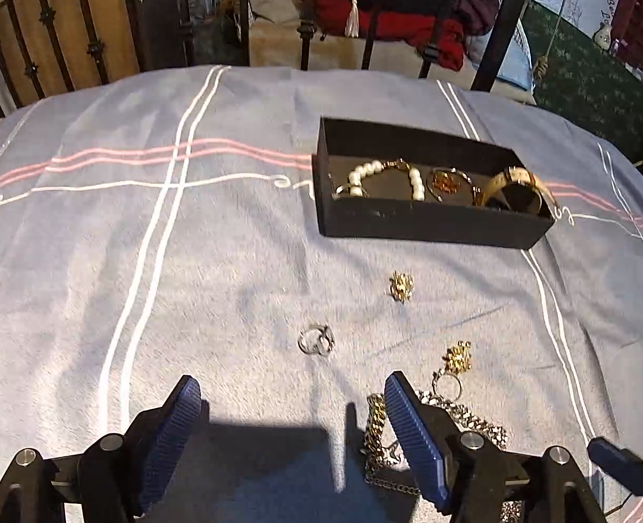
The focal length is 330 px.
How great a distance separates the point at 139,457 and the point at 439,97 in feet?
1.52

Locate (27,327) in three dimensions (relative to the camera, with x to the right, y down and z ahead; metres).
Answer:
(-0.197, 0.040, 0.148)

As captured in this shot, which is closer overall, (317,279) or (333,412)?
(333,412)

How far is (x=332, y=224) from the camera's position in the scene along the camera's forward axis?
21.8 cm

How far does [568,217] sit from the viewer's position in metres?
0.28

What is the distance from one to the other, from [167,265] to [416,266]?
0.560 ft

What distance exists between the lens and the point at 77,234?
197mm

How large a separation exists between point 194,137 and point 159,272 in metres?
0.14

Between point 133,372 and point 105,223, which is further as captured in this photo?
point 105,223

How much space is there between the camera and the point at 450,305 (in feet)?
0.69

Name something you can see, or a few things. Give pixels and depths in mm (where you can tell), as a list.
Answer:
- gold-strapped watch (513, 190)
- ornament (453, 367): 180 mm
- silver ring (317, 340)
- black jewelry tray (426, 223): 222 mm
- thin gold hoop (451, 183)
- chunky chain (468, 420)

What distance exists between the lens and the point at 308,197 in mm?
245

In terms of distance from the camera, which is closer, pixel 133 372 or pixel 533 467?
pixel 533 467

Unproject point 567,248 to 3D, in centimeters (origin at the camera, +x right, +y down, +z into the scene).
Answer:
(24.5, -1.9, 25.4)

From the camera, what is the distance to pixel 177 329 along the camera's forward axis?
0.565ft

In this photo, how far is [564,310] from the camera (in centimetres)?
21.8

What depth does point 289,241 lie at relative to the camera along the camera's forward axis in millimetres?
221

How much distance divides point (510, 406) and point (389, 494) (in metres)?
0.10
